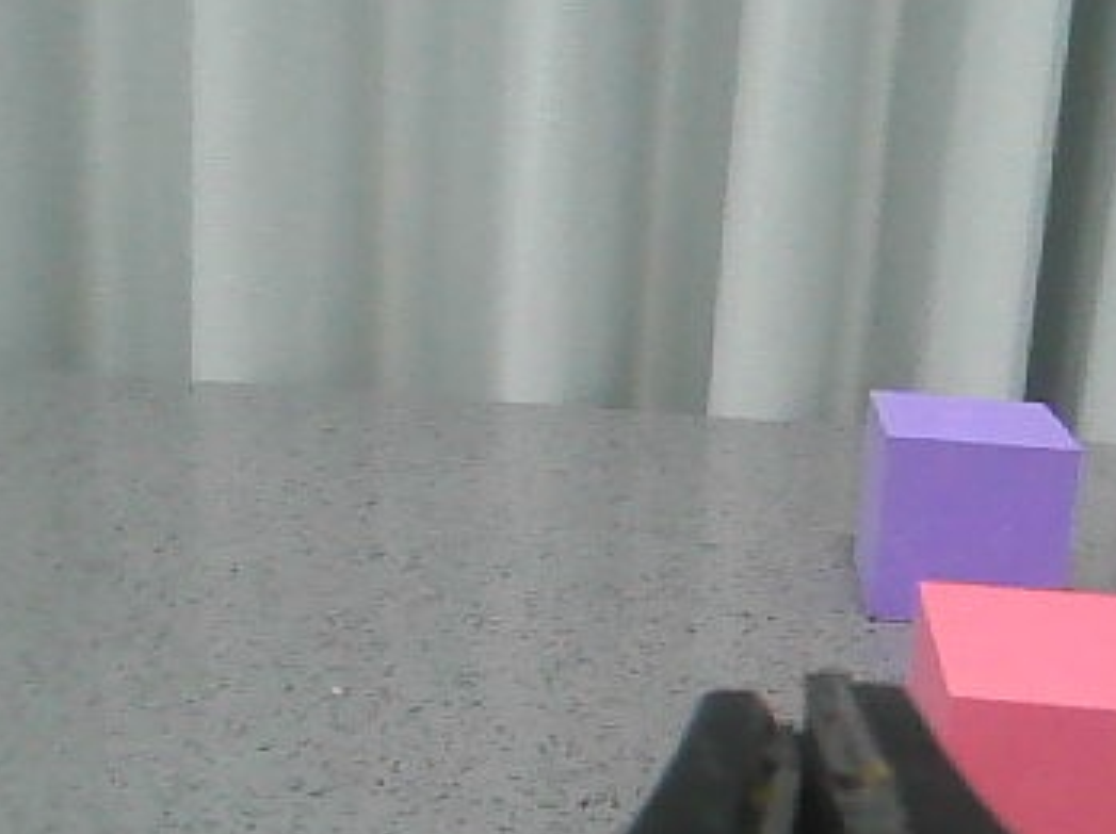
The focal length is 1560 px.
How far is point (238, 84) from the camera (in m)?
0.68
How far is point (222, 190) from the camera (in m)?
0.69
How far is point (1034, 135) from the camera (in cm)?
69.8
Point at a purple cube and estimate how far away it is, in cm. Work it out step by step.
Location: (967, 474)
Edges: (864, 502), (1071, 520)
Apparent size = sqrt((1071 - 864)^2 + (520 - 502)^2) = 208 px
True size: about 6.4 cm
Distance = focal length * true size / apparent size = 1560 * 6.4 / 208 = 48.0 cm
